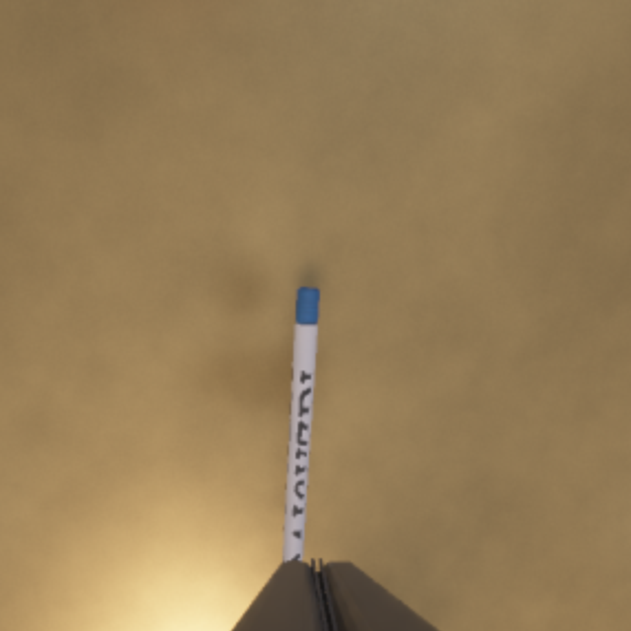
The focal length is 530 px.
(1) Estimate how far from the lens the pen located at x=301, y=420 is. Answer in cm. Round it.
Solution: approximately 19 cm
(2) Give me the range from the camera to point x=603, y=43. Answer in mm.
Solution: approximately 206 mm
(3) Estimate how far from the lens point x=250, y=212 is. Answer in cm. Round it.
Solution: approximately 19 cm
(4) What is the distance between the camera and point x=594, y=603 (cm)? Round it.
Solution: approximately 21 cm
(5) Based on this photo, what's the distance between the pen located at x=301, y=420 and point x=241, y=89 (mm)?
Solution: approximately 110 mm
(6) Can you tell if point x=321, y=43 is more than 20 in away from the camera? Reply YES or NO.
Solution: NO
